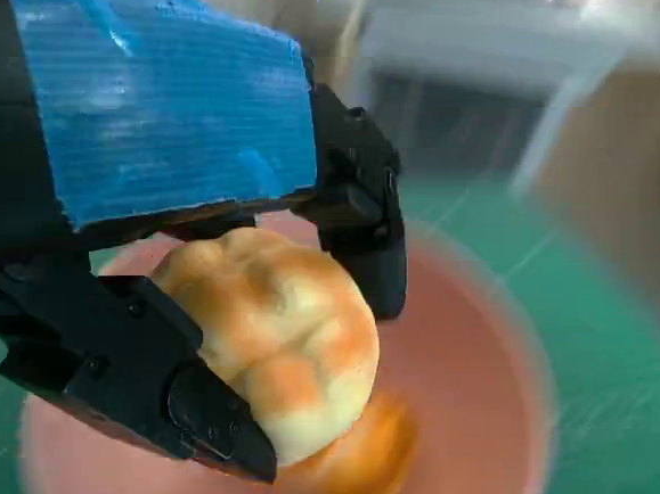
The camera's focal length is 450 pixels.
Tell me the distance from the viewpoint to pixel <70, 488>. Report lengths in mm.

140 mm.

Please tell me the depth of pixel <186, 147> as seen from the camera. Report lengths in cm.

6.6 cm.

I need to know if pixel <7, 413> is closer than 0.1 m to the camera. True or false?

False.

